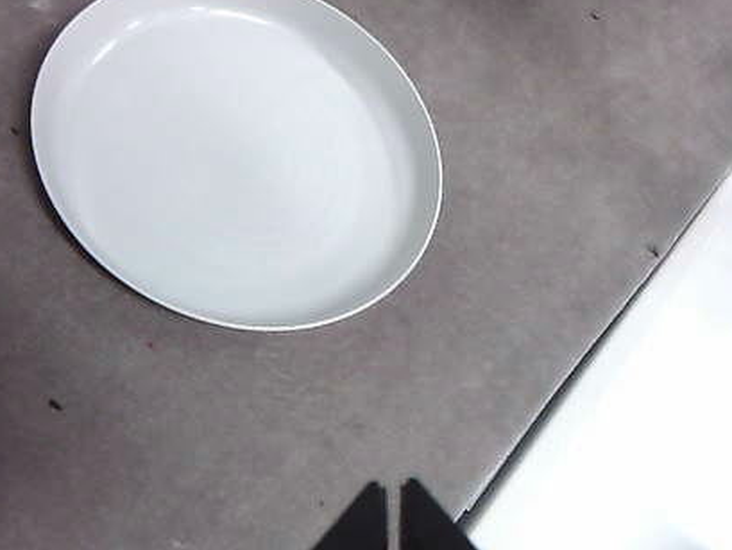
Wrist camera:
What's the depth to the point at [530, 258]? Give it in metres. approx. 0.426 m
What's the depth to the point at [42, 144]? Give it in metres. approx. 0.345 m
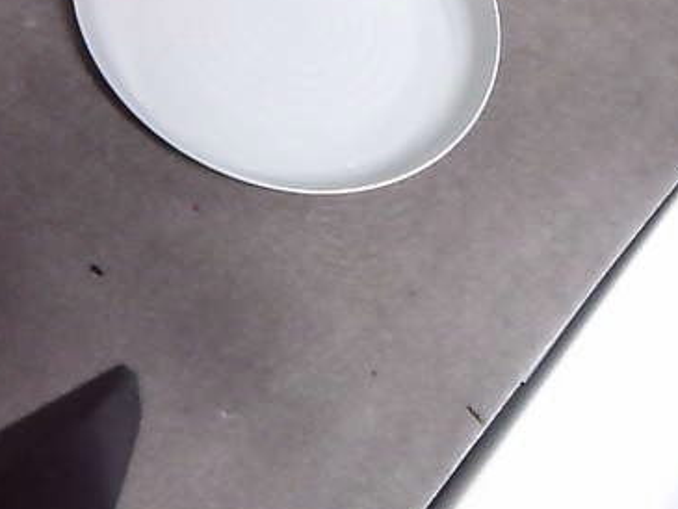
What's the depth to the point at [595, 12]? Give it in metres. approx. 0.430 m
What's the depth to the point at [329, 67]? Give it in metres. approx. 0.376 m
